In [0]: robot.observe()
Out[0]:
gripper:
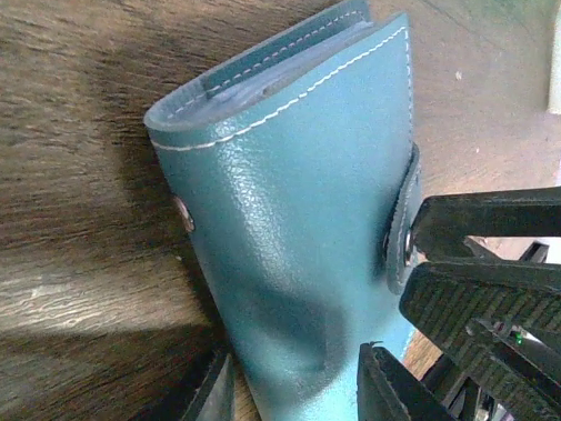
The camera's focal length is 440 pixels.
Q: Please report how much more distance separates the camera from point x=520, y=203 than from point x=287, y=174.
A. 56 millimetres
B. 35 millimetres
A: B.
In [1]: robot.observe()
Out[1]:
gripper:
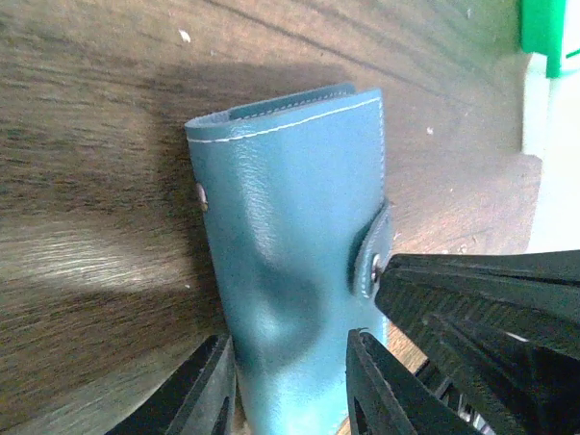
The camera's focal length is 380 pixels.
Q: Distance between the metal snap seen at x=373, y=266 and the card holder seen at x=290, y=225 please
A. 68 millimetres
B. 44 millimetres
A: B.
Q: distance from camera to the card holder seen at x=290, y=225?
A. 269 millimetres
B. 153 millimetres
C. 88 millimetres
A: C.
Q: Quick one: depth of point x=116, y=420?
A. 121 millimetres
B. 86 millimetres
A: B.
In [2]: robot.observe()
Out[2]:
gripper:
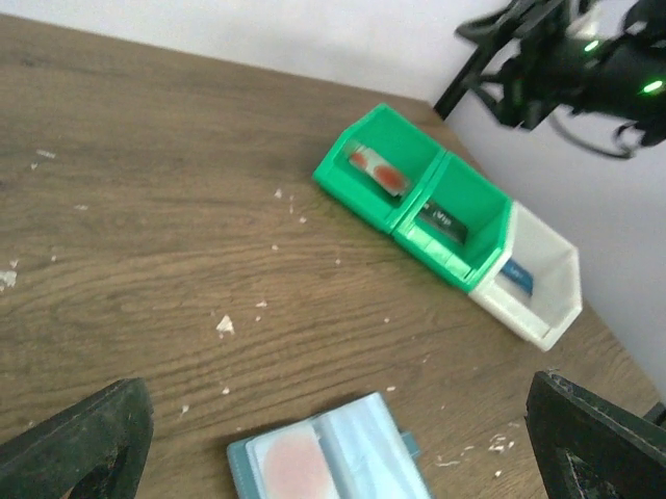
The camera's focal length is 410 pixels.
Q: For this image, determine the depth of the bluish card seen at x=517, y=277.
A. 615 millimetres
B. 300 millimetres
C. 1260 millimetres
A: A.
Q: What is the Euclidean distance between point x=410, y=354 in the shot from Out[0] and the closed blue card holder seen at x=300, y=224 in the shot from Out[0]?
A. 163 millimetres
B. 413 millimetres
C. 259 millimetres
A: A.
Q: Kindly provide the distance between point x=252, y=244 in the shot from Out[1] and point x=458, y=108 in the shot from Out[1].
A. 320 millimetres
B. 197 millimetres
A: B.
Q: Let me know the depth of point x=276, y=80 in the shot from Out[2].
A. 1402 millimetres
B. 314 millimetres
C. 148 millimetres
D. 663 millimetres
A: D.
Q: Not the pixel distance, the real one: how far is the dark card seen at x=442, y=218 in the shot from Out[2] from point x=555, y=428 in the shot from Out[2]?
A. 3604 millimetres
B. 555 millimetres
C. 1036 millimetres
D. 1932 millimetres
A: B.
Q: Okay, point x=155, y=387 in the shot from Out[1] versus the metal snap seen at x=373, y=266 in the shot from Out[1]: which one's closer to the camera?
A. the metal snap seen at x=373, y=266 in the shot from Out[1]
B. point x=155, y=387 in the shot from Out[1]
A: B.
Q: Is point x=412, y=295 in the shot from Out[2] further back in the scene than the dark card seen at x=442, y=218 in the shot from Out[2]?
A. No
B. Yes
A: A.
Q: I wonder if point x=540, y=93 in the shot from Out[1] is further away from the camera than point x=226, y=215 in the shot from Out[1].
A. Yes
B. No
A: A.
